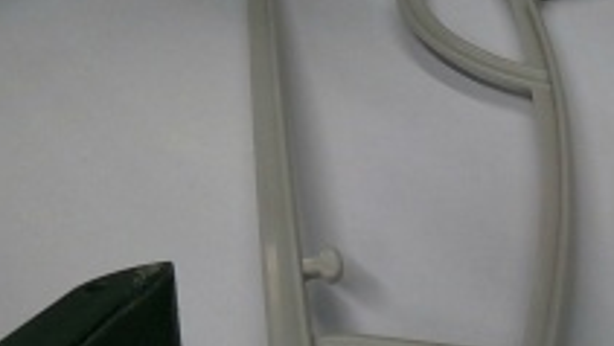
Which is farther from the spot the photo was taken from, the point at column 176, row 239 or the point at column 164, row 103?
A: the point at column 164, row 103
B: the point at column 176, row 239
A
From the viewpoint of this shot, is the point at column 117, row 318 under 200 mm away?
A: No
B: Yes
B
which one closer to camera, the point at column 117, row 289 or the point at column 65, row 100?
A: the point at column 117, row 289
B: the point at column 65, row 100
A
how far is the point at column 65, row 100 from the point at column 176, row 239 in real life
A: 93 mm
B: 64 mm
A
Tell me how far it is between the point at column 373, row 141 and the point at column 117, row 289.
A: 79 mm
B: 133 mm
B
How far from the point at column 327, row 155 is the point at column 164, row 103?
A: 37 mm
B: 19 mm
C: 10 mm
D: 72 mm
D
